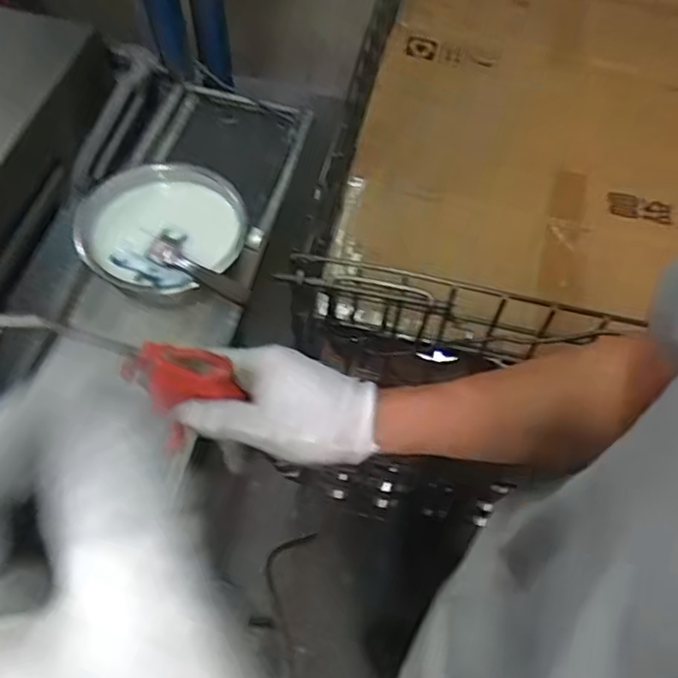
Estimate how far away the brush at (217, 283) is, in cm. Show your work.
Edges: (151, 243), (248, 293)
True span across the view ≈ 11.1 cm
Span in the image = sqrt((248 - 151)^2 + (293 - 243)^2) = 109 px
Focal length ≈ 630 px
Distance from the camera = focal length * true span / span in the image = 630 * 11.1 / 109 = 64.2 cm
